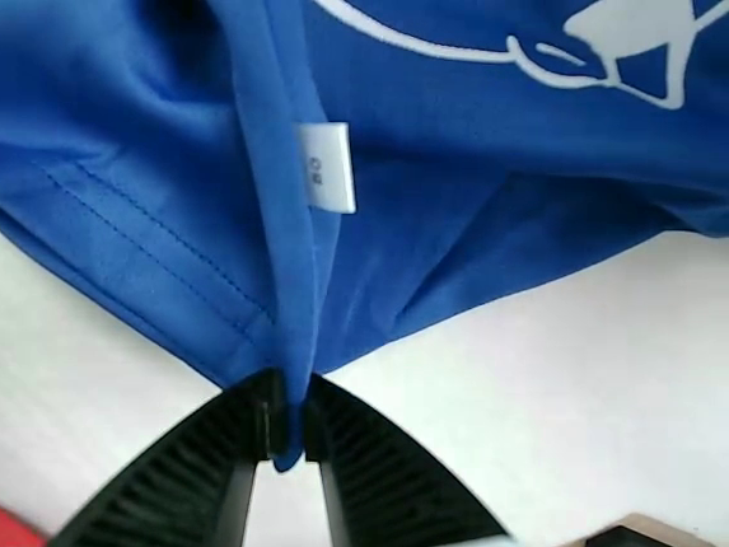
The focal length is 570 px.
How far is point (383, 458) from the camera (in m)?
0.102
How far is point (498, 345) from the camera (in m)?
0.175
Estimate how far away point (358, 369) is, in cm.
17.9
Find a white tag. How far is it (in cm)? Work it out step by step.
Position in the image: (327, 167)
Opposite edges: (322, 122), (331, 211)
Span in the image = sqrt((331 - 322)^2 + (211 - 122)^2) = 89 px
Actual span: about 2.1 cm
Distance = focal length * actual span / span in the image = 570 * 2.1 / 89 = 13.4 cm
